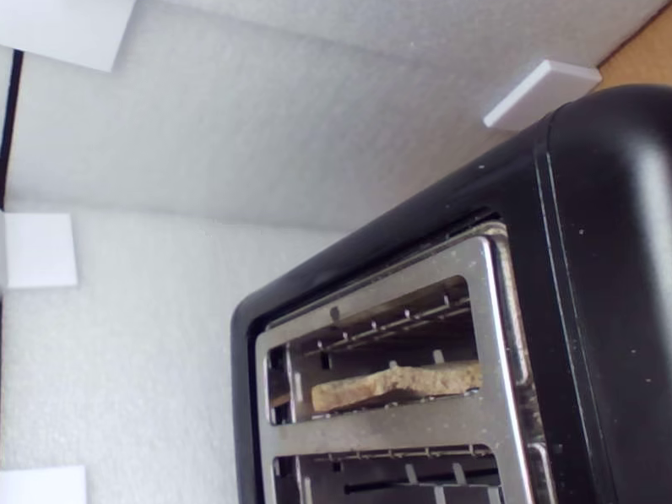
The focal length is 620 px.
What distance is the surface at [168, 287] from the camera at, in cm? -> 51.7
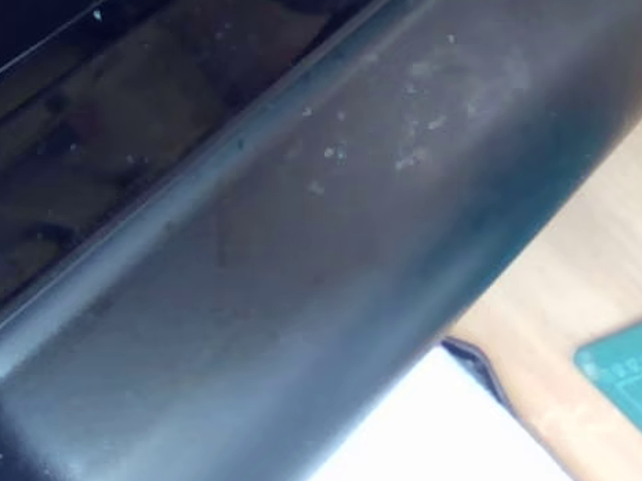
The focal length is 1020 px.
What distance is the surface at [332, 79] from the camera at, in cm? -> 21.0
